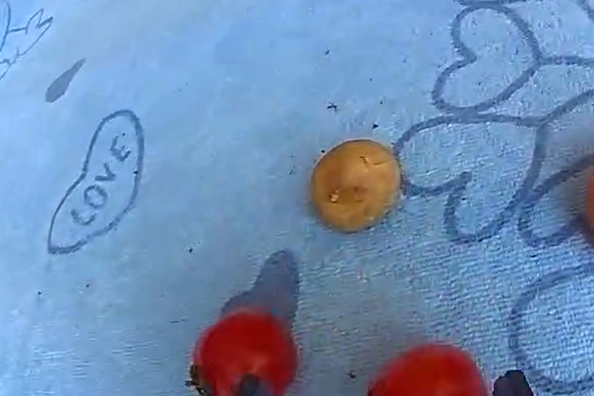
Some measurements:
Q1. What's the grasp width for the small brown fruit at (x=351, y=182)?
A1. 0.028m

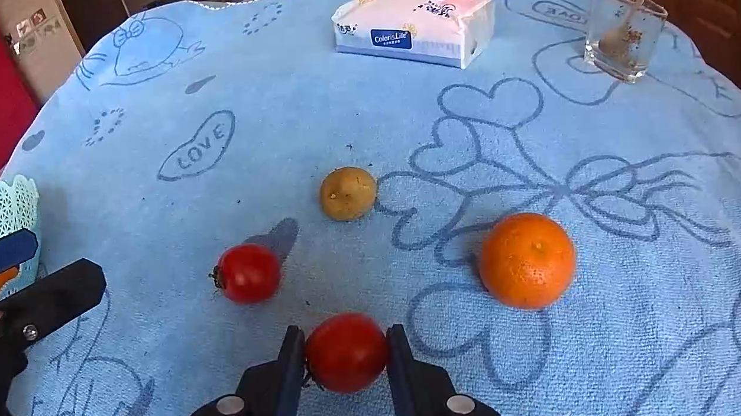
Q2. What's the grasp width for the small tan fruit at (x=346, y=193)?
A2. 0.028m

